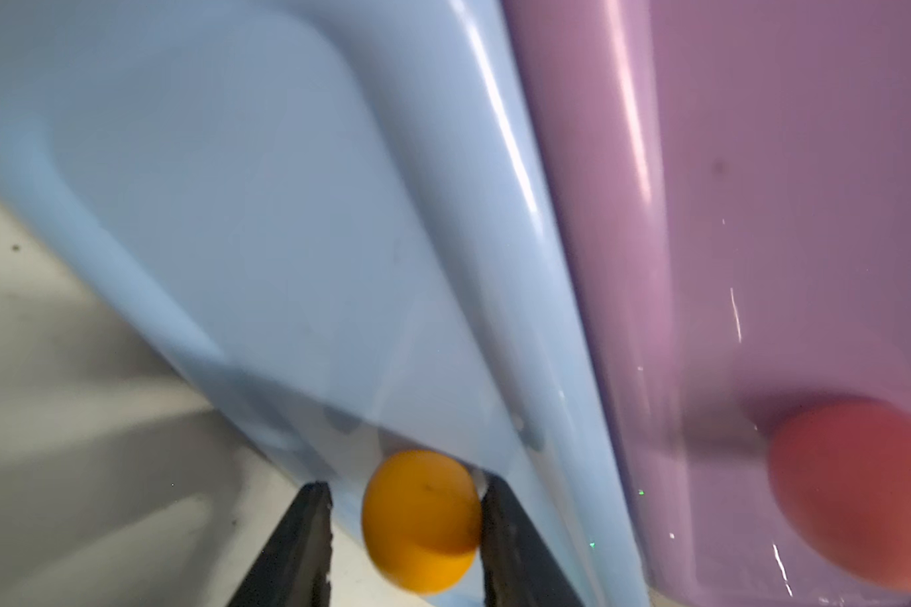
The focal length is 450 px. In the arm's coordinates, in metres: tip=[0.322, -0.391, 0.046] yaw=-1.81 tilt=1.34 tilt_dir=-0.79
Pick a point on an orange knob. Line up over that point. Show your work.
Orange knob: at (422, 519)
Where the gripper would land: (406, 500)
Offset right in the picture ≈ -0.009 m (measured in the arm's xy plane; from this camera angle, the point appears right of the landing spot)
Offset up in the picture ≈ -0.004 m
Picture right, in the arm's axes = (cos(yaw), sin(yaw)) = (cos(-1.81), sin(-1.81)) = (-0.237, -0.972)
Picture up, in the arm's axes = (-sin(yaw), cos(yaw)) = (0.972, -0.237)
Move = offset right × picture right + offset up × picture up = -0.009 × (-0.237, -0.972) + (-0.004) × (0.972, -0.237) = (-0.002, 0.010) m
New position = tip + move = (0.322, -0.391) + (-0.002, 0.010) = (0.320, -0.381) m
Distance to move = √((-0.002)² + 0.010²) = 0.010 m
Lined up already (within 0.02 m)? 0.010 < 0.02, so yes
